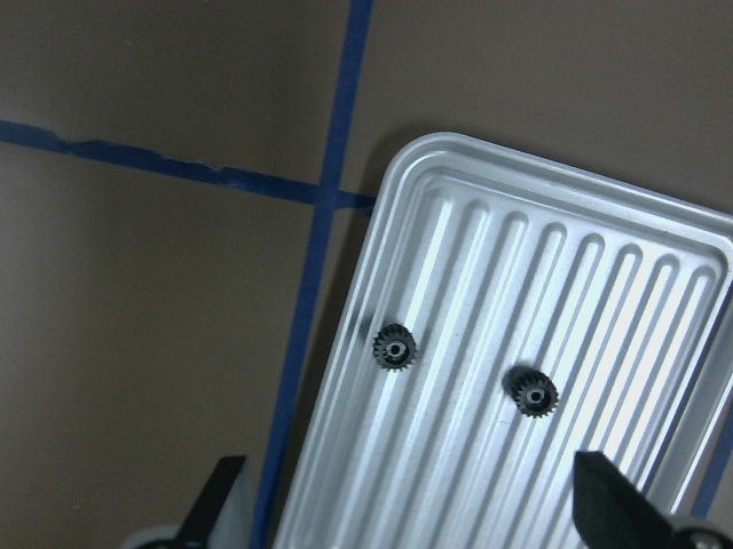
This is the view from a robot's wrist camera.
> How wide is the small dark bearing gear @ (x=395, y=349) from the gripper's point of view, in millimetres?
21 millimetres
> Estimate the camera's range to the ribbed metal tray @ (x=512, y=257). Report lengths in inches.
10.4 inches
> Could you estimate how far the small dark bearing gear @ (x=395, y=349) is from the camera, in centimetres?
26.4 centimetres
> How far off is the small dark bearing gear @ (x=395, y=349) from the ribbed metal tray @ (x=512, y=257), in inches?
2.9 inches
